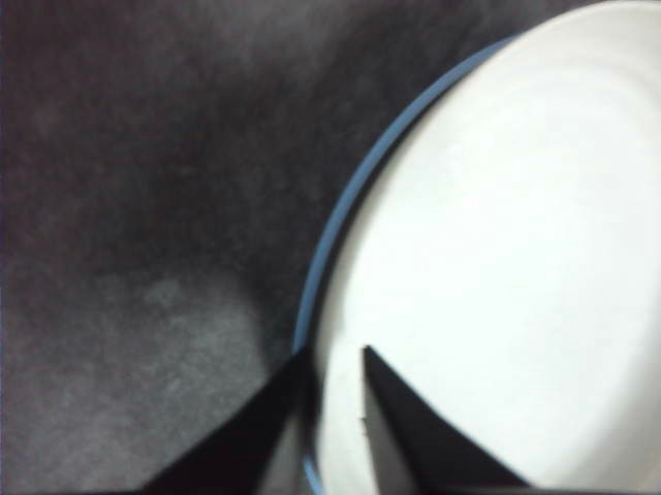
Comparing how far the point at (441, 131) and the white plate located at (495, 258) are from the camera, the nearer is the point at (441, 131).
